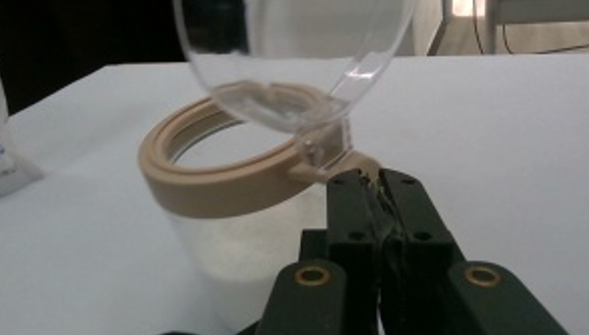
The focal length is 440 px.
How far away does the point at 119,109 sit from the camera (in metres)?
0.492

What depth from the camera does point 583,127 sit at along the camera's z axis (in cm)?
28.0

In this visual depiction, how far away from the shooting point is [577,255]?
0.197 metres

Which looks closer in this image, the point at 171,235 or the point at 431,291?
the point at 431,291

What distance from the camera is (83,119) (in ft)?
1.607

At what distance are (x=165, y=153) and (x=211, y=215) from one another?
3.9 cm

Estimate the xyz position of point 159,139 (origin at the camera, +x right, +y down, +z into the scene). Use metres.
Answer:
(-0.054, -0.011, 0.183)

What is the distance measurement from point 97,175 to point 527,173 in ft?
1.074

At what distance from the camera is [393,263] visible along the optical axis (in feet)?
0.267

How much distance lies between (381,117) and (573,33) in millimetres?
2190

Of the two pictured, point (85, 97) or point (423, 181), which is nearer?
point (423, 181)

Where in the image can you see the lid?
(301, 21)

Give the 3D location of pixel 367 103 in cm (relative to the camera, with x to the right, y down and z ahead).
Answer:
(6.5, -5.6, 38.1)

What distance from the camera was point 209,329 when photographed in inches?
8.42

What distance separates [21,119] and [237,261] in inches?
18.32

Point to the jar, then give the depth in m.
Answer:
(231, 231), 0.161 m

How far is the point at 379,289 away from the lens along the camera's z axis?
8.4cm

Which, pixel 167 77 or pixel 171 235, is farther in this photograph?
pixel 167 77

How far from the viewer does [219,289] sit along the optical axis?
0.635 ft
